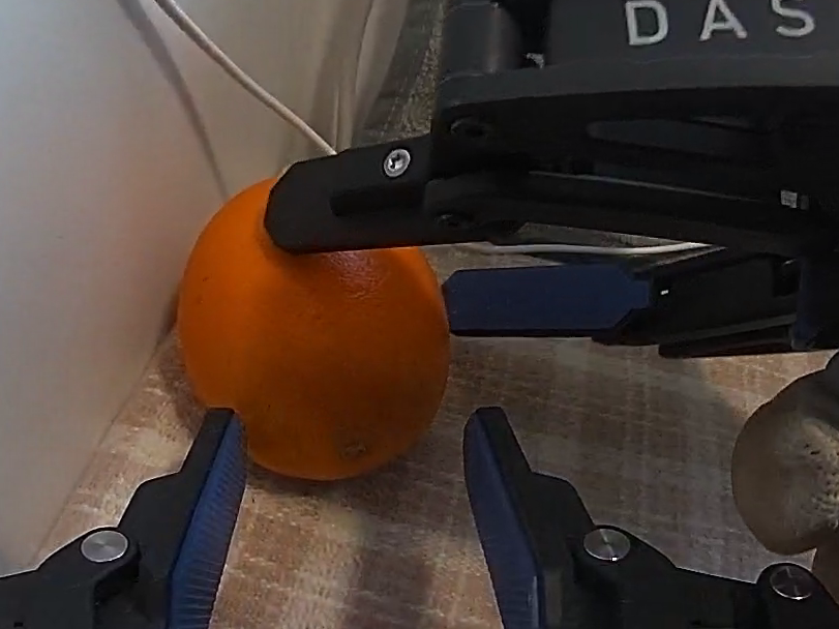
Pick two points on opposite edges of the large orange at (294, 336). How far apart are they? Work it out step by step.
Actual size ≈ 6.2 cm
Opposite edges: (182, 283), (438, 404)
Size in the image = √((438 − 182)² + (404 − 283)²) = 283 px
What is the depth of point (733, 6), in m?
0.055
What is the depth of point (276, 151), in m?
0.216
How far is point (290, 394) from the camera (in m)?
0.125
